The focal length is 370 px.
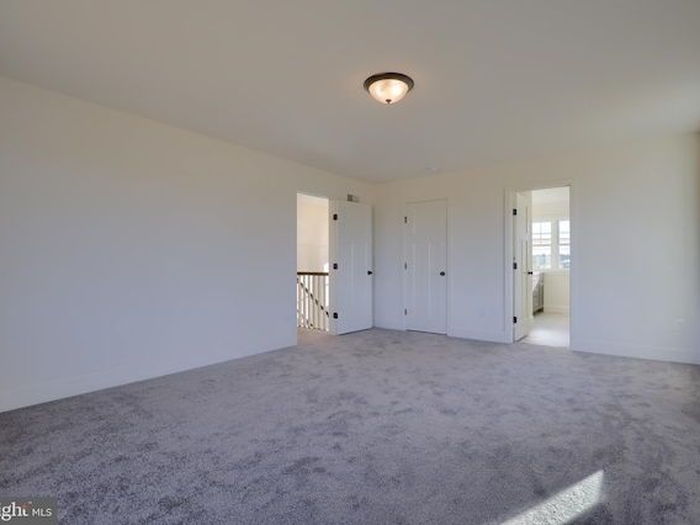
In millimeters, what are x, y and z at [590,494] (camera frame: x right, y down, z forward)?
(1136, 1094, 1692)

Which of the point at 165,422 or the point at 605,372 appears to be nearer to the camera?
the point at 165,422

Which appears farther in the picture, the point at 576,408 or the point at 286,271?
the point at 286,271

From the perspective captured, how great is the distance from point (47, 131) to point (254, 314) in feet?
8.40

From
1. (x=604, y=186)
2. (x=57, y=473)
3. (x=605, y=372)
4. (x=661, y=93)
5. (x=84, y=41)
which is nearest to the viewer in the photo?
(x=57, y=473)

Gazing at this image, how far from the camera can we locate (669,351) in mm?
3898

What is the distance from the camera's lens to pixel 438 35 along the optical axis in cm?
219

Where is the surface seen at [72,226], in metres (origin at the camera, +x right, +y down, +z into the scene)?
(-2.29, -0.30, 3.16)

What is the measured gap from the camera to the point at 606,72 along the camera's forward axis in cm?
256

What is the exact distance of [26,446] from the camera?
2302 millimetres

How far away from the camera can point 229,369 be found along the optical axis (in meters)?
3.90

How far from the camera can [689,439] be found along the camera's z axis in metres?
2.18

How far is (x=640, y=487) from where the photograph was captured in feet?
5.71

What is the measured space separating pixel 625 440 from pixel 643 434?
189 mm

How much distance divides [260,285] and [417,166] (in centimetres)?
267

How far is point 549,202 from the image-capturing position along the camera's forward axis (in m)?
7.88

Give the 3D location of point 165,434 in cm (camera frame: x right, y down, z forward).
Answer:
(-118, 111, 243)

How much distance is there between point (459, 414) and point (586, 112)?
2867mm

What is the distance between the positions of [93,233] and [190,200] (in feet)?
3.09

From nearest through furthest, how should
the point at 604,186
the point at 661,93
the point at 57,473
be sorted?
the point at 57,473
the point at 661,93
the point at 604,186

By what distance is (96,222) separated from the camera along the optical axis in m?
3.30

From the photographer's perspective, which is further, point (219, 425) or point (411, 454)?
point (219, 425)

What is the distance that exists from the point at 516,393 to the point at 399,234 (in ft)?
11.3
